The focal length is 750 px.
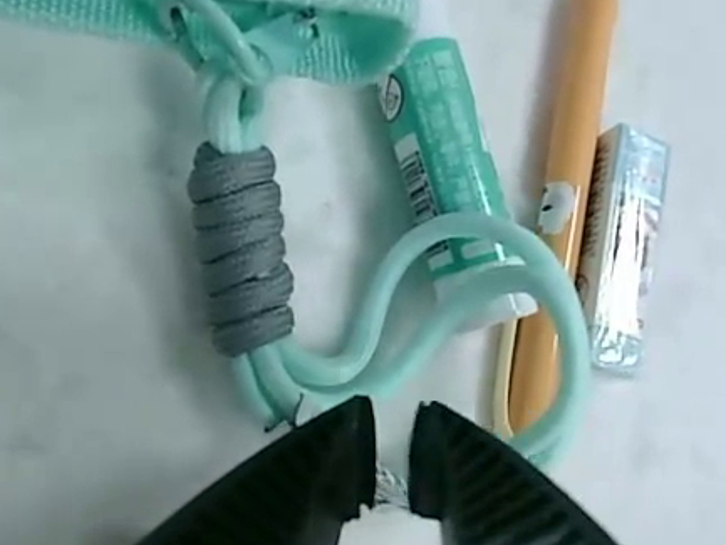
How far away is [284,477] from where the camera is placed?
11.0 cm

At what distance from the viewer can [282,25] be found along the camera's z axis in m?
0.131

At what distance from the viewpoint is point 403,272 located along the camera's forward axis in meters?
0.160

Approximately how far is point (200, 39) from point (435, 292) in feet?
0.222

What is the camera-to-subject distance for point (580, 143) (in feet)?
0.580

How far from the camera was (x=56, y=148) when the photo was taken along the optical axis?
142 mm

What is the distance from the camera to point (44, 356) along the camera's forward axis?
0.132m

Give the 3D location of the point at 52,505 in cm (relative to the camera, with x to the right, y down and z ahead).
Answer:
(-5.1, 3.9, 12.7)

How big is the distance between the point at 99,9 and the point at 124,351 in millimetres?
57

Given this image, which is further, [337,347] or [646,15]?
[646,15]

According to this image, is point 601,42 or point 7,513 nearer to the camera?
point 7,513

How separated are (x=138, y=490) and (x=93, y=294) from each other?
0.036 metres

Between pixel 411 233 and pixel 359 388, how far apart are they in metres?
0.032

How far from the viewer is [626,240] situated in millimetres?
171

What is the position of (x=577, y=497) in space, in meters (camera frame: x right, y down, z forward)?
(0.049, 0.051, 0.168)

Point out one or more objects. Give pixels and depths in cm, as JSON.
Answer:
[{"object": "grey wrap", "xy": [242, 245], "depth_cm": 12.9}, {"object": "mint tube", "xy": [445, 136], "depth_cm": 15.0}, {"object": "orange pencil", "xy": [570, 171], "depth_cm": 17.4}, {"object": "wrapped eraser", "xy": [631, 245], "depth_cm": 17.2}]

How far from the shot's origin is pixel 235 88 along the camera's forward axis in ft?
0.427
